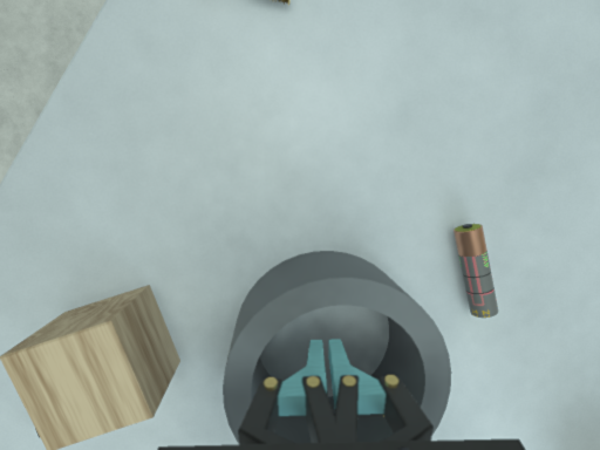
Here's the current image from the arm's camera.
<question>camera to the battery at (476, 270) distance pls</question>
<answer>approximately 183 millimeters</answer>
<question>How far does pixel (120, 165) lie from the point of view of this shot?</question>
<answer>approximately 174 millimeters</answer>
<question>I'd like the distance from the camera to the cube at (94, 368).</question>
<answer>approximately 142 millimeters</answer>
